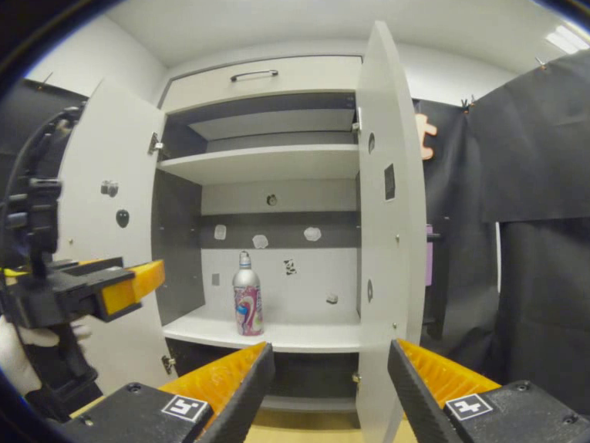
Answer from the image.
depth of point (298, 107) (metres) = 0.571
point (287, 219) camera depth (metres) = 0.713
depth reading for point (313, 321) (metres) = 0.598
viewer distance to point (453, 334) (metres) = 0.853
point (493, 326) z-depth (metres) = 0.794
